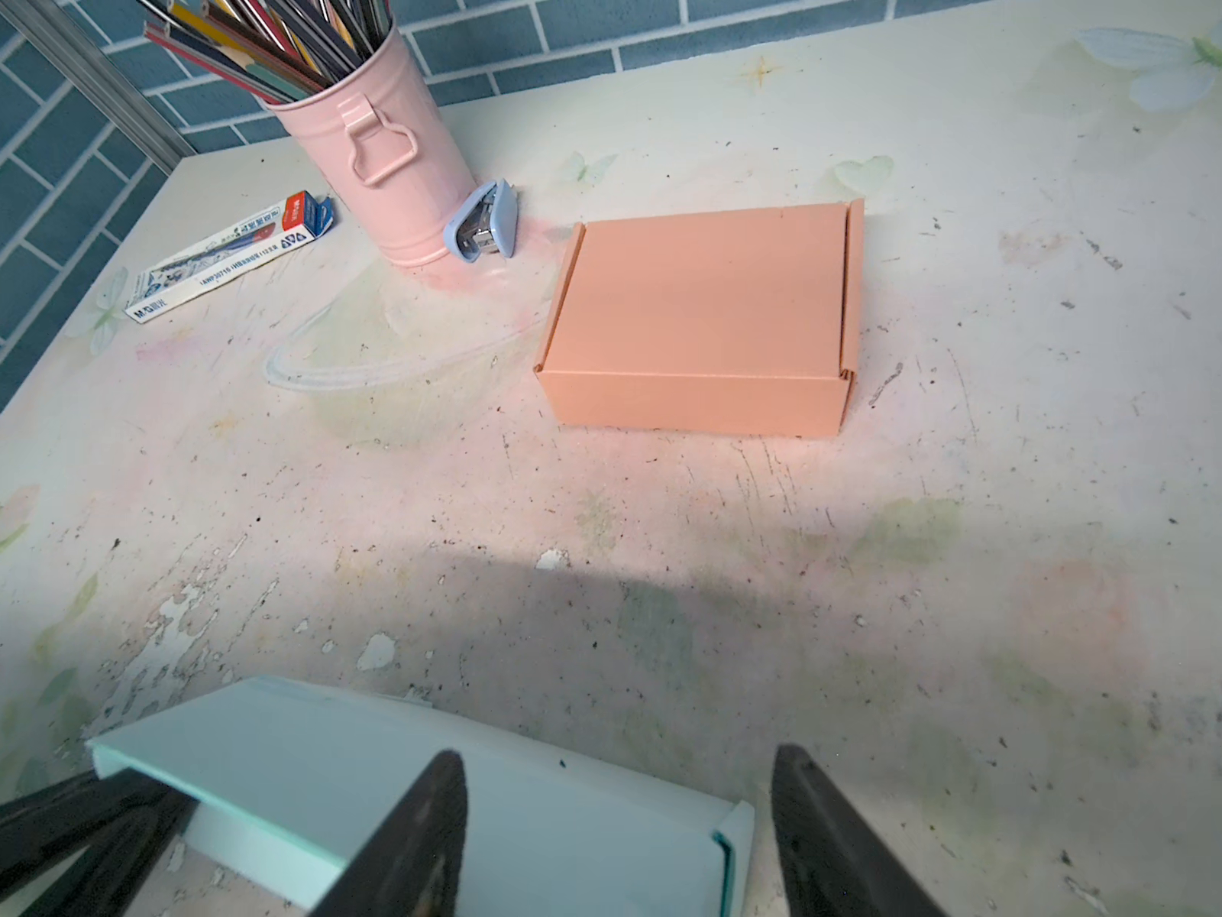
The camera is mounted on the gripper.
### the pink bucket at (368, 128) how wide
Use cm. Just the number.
8

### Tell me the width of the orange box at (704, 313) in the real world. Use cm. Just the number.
15

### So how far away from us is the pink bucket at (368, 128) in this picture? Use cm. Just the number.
32

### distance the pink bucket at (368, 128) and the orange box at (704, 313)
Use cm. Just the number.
24

